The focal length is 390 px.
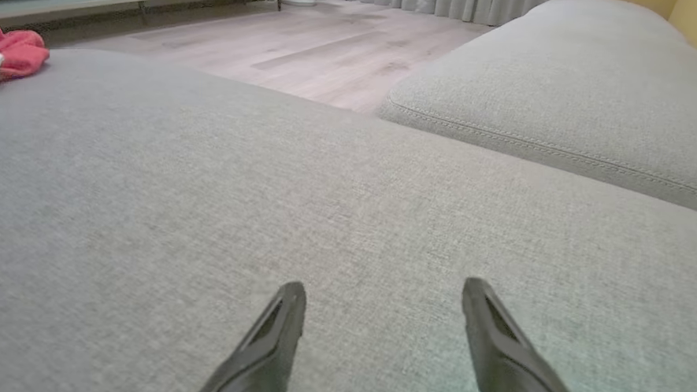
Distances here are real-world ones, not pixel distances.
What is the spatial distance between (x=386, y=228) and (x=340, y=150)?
8.7cm

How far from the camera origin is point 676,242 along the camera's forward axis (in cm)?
18.3

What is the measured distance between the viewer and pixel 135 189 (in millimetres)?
193

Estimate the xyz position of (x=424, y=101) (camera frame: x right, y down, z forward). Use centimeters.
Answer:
(9.3, -11.2, 48.9)

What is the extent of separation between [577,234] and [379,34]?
2.601 m

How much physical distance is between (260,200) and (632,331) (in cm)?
16.3

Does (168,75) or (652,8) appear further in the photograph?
(652,8)

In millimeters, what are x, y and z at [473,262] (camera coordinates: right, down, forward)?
(51, 27, 154)

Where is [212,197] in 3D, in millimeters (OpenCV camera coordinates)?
(-63, 2, 189)

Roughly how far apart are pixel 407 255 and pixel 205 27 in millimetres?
2528

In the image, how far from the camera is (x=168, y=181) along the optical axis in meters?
0.200

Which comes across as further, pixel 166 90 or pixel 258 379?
pixel 166 90

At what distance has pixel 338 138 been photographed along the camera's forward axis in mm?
267

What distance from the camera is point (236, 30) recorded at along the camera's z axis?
236.4cm

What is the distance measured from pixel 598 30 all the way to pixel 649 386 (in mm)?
1052

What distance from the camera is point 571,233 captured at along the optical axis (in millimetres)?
180

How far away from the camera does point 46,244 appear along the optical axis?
0.158 m

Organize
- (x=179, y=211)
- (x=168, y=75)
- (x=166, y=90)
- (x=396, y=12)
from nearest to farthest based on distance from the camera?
(x=179, y=211) → (x=166, y=90) → (x=168, y=75) → (x=396, y=12)

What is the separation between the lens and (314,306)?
13.2cm

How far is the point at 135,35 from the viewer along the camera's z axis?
7.020ft

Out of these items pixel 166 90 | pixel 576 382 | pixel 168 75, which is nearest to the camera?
pixel 576 382

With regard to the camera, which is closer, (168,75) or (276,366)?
(276,366)

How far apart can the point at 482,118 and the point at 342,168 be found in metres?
0.289
